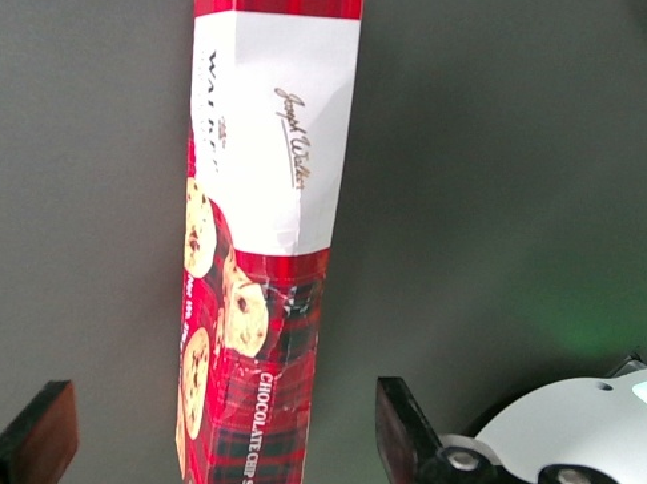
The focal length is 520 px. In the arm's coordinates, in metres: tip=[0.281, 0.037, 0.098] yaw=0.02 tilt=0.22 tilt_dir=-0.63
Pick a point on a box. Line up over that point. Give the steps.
Box: at (277, 5)
Spot straight below the gripper: (208, 314)
Gap right in the image ≈ 0.021 m
Gap up in the image ≈ 0.112 m
Image right, in the arm's axes = (cos(yaw), sin(yaw)) = (cos(0.02), sin(0.02)) = (1.000, 0.020)
Image up, in the arm's axes = (-sin(yaw), cos(yaw)) = (-0.020, 1.000)
Move = gap right × image right + gap up × image up = 0.021 × (1.000, 0.020) + 0.112 × (-0.020, 1.000) = (0.019, 0.112) m
New position = tip + move = (0.281, 0.037) + (0.019, 0.112) = (0.300, 0.149) m
Distance to move = √(0.019² + 0.112²) = 0.114 m
Lined up before moving (within 0.02 m)? 0.114 ≥ 0.02, so no
